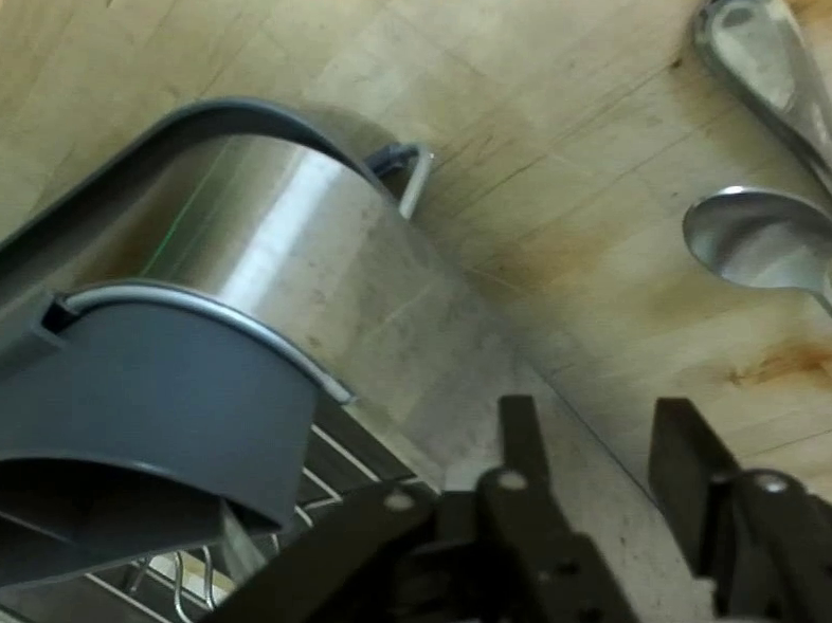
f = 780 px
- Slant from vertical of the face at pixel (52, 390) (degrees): 5
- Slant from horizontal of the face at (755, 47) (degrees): 6
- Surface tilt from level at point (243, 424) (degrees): 87
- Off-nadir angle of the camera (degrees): 48
